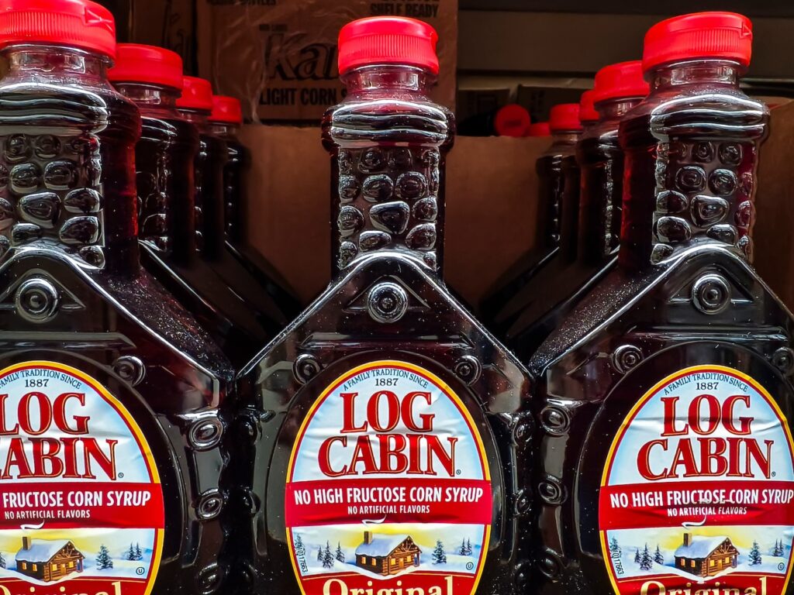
the bottle neck at [388, 166] width (real): 43 mm
the bottle neck at [388, 166] major axis length: 72 mm
longest extent of the red plastic cap at [388, 42]: 36 mm
the bottle neck at [388, 166] camera distance: 367 mm
